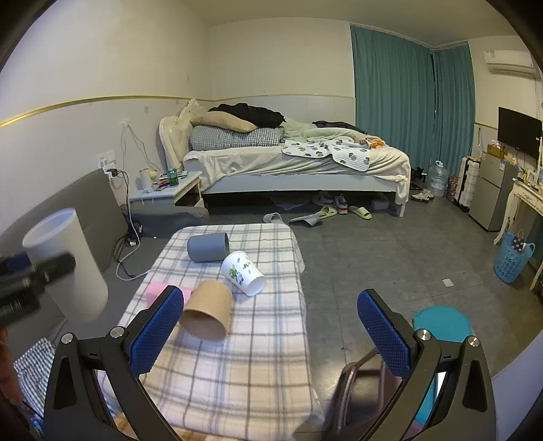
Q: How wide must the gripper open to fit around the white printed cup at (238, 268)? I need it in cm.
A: about 5.8 centimetres
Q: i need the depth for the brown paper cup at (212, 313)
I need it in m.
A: about 0.296 metres
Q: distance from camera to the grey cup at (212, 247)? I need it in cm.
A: about 49.5 centimetres
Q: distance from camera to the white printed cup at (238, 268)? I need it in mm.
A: about 415 millimetres
